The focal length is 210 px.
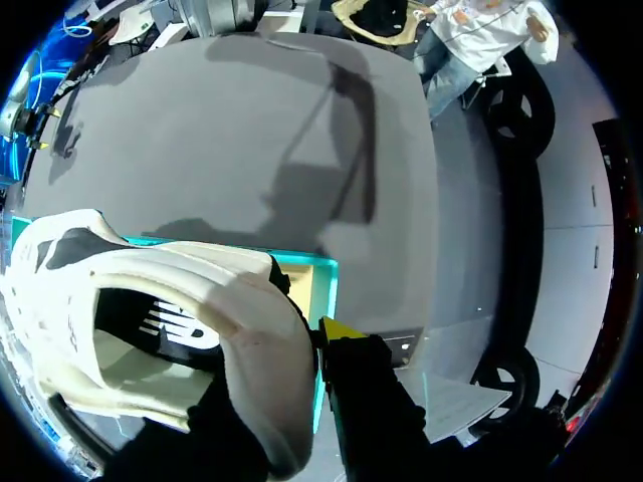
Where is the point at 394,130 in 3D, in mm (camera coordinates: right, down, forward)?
(186, -256, 422)

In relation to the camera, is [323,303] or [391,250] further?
[391,250]

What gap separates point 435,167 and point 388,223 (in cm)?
21.0

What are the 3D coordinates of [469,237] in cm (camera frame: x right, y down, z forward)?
(119.3, -2.2, 131.7)

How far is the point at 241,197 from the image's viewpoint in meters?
0.371

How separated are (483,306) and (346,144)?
6.195 ft

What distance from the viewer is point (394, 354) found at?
1.356ft

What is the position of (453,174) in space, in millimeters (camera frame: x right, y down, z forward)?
(1051, -499, 1300)

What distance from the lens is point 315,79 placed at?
0.397 m

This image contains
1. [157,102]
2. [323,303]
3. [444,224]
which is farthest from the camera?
[444,224]

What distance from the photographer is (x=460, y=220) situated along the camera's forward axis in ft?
4.270

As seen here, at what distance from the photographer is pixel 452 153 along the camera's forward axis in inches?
51.44

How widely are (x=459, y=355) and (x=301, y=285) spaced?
185.5 centimetres

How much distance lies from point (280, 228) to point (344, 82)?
38.3 cm

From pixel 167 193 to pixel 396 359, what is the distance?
2.029 feet

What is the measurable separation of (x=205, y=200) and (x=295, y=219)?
0.178 meters

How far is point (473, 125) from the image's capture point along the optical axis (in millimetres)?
1382

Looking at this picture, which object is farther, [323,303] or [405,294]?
[405,294]

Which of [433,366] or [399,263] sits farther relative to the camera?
[433,366]

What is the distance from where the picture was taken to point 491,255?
136.9 cm

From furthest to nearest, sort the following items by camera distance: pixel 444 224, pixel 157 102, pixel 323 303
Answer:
pixel 444 224, pixel 157 102, pixel 323 303

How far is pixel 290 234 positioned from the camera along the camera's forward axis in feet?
1.258

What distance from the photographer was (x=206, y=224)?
1.181 ft
